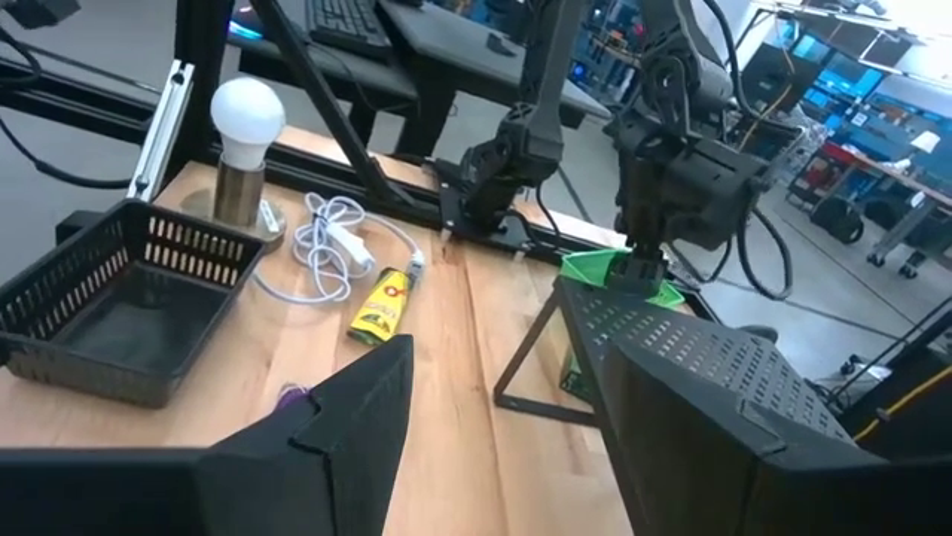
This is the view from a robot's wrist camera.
Tell me how much farther the gripper must advance to line up with the black slotted plastic tray near (113, 307). Tell me briefly. Around 23.0 centimeters to go.
to reach the black slotted plastic tray near (113, 307) do the jaws go right? Write 1 for yes and 0 for no. 0
